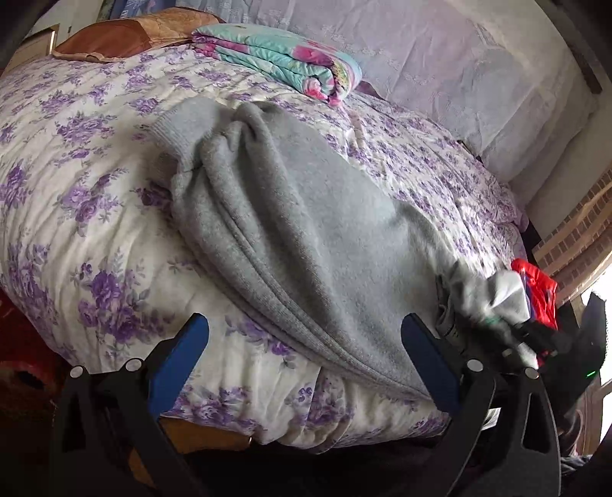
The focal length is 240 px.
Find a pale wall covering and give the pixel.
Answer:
(459, 57)

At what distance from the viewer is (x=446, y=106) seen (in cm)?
65.8

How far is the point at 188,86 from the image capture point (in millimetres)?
262

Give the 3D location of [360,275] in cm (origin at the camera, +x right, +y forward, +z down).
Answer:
(4.2, 17.1, 1.8)

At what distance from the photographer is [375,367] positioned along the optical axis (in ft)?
0.434

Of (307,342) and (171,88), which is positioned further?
(171,88)

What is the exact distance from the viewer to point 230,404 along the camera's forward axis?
11.4cm

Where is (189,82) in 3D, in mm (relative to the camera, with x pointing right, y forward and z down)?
(-184, 273, -273)

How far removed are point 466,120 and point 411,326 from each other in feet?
3.199

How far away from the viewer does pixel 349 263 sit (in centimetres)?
16.7

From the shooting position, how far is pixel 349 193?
0.191m

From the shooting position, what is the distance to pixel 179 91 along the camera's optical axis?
24.5 cm

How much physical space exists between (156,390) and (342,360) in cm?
10.3

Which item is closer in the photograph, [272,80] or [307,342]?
[307,342]

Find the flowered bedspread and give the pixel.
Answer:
[77, 199]

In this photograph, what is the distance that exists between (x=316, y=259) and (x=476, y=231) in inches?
24.45

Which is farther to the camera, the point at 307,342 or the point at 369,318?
the point at 369,318

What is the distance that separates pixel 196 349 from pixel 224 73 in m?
0.486

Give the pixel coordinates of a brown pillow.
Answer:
[115, 38]

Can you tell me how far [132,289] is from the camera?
105mm
